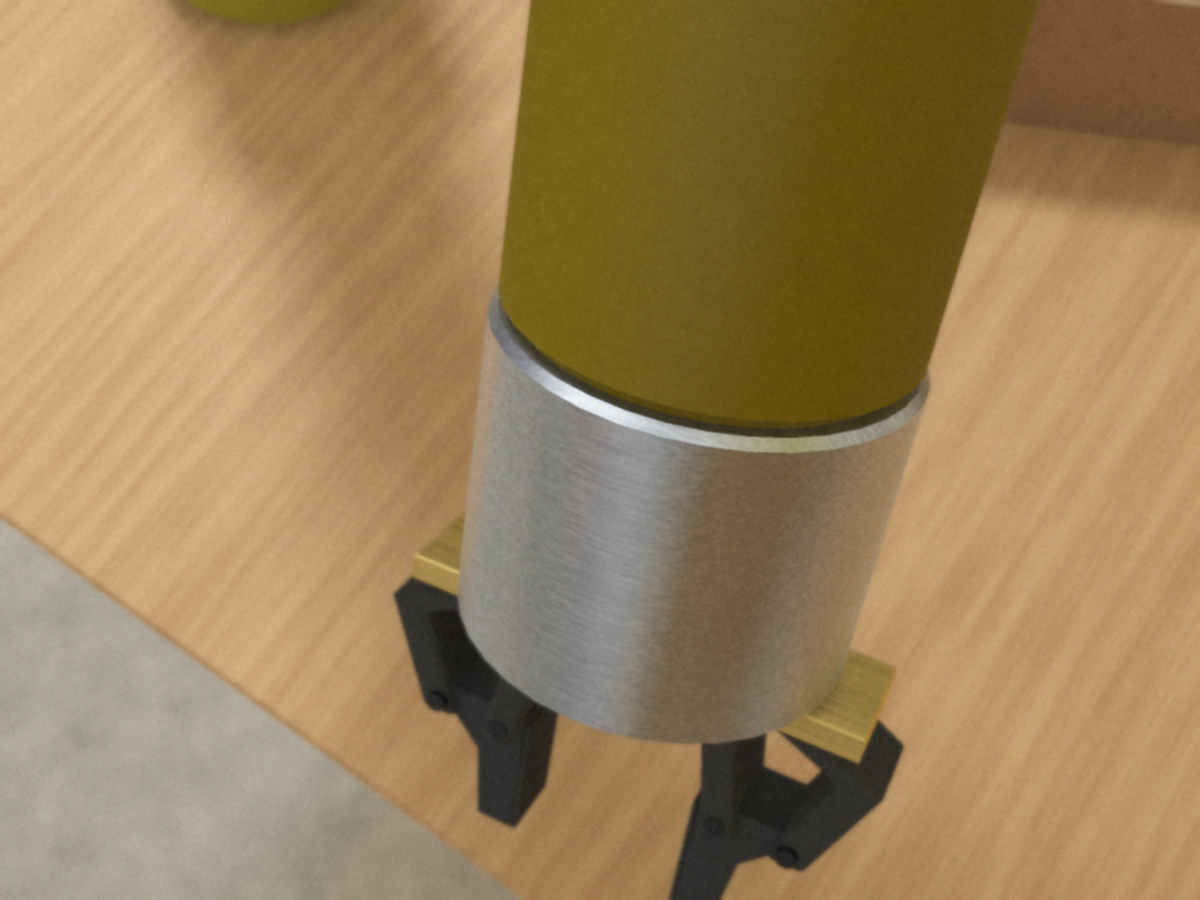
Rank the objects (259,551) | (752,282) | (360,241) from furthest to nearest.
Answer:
(360,241), (259,551), (752,282)

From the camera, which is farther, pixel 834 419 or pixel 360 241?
pixel 360 241

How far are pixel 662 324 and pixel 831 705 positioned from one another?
9.0 centimetres

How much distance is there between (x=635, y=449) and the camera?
7.88 inches

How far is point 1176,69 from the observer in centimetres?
45.4

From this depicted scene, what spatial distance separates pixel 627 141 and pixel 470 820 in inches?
11.21

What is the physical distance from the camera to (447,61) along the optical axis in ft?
1.656

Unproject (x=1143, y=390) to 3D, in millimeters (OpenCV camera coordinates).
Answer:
(187, -20, 462)

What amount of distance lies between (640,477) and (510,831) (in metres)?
0.243

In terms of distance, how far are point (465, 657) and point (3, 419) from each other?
0.250 m

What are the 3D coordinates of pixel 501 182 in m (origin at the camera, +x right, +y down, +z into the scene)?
(-0.036, -0.097, 0.488)

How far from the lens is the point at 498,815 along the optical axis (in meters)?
0.294

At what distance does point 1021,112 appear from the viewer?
48.9 centimetres

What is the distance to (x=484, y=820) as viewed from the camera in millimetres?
415

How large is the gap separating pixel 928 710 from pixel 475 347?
0.193 m

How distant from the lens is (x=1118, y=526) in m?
0.446

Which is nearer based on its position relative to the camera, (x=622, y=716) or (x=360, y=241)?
(x=622, y=716)

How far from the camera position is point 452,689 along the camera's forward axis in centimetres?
28.3

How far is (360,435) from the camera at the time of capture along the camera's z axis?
0.456 meters

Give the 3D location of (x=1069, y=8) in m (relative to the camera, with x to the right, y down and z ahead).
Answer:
(0.151, -0.142, 0.433)

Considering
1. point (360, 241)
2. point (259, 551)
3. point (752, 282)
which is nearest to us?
point (752, 282)

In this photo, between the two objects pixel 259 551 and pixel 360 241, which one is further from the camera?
pixel 360 241

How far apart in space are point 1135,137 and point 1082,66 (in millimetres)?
49
